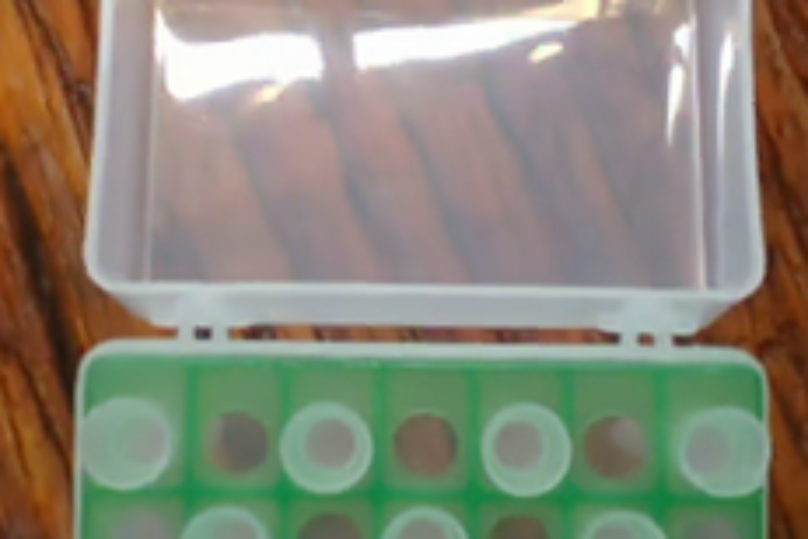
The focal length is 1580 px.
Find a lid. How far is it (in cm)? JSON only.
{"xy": [442, 8], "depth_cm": 32.6}
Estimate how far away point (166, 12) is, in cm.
32.3
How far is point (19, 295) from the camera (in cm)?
41.2
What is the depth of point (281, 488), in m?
0.27
